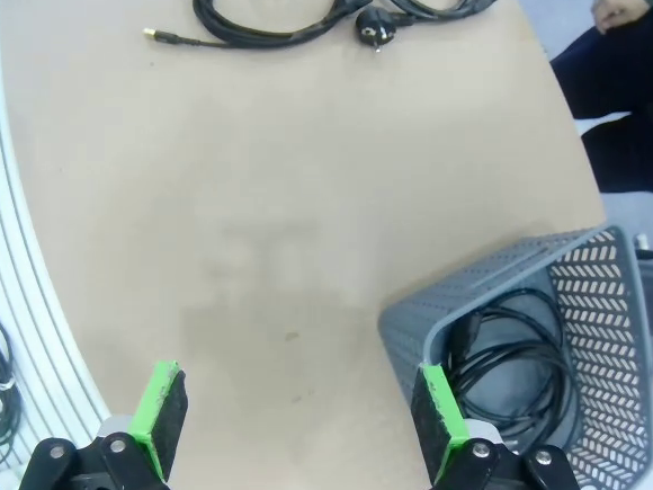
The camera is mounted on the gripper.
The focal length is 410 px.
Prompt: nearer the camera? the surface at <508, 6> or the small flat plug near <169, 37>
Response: The small flat plug near <169, 37>

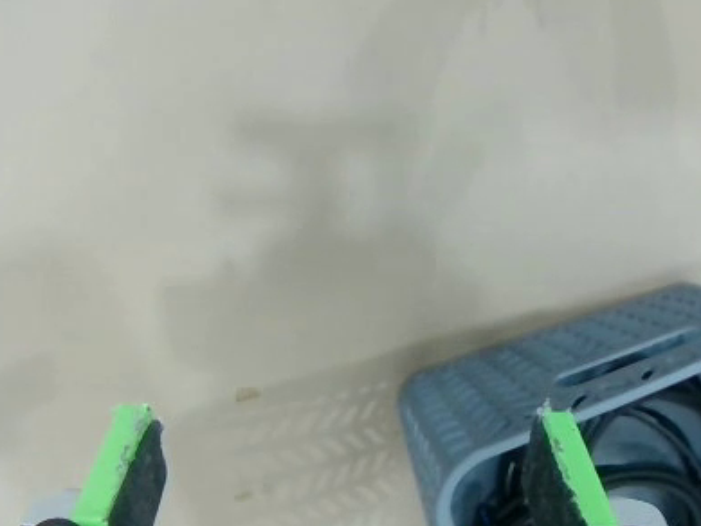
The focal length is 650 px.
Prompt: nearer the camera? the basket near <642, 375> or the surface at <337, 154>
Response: The basket near <642, 375>

